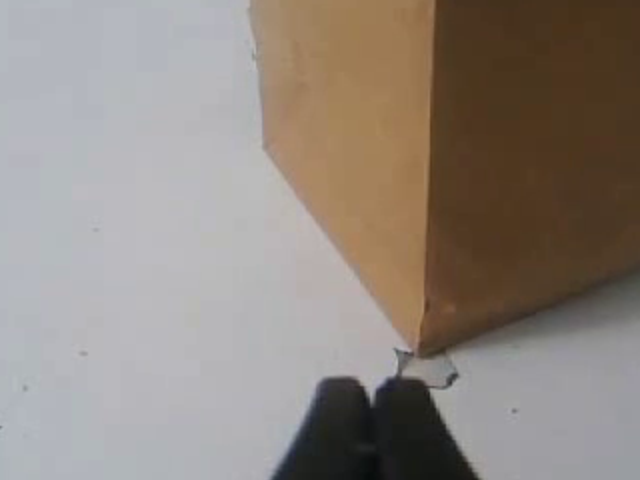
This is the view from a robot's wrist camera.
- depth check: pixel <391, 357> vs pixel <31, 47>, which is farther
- Pixel <31, 47>
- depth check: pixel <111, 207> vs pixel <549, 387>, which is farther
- Pixel <111, 207>
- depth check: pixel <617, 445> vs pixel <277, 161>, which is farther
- Pixel <277, 161>
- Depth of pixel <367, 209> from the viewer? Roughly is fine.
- 32 cm
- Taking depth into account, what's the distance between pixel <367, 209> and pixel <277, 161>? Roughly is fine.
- 10 cm
